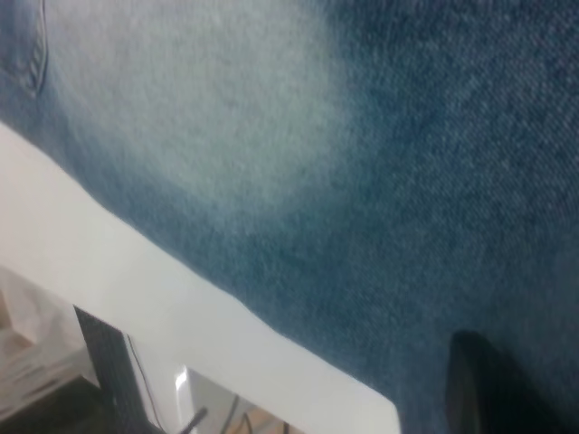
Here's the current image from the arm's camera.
In this photo, of point (455, 352) and point (166, 373), the one closer to the camera is point (455, 352).
In this photo, of point (499, 398) and point (457, 382), the one closer to the camera is point (499, 398).
In this photo, of point (493, 368) and point (69, 378), the one closer to the camera is point (493, 368).
